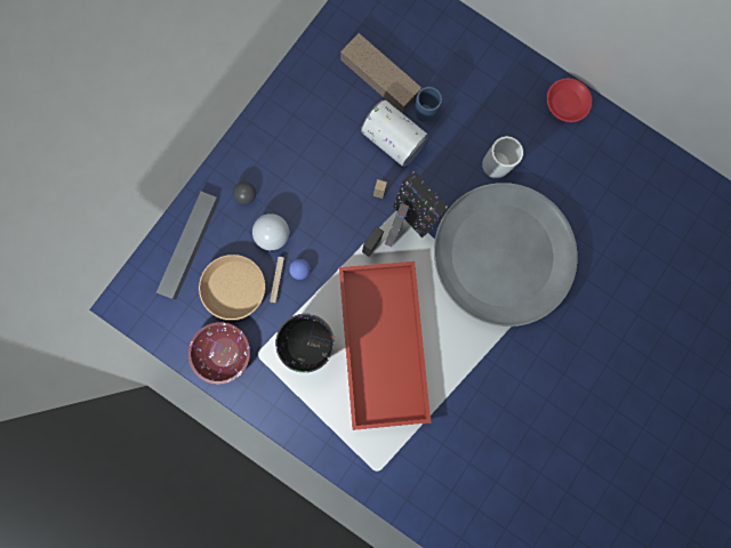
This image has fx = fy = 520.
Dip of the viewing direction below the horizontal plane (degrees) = 83
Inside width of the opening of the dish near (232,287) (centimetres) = 11.4
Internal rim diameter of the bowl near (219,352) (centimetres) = 9.8
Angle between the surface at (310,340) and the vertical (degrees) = 90
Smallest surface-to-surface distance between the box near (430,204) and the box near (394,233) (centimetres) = 0.7
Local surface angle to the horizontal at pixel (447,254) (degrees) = 20
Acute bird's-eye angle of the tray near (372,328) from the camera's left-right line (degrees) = 85
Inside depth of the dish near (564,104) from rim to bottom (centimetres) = 1.3
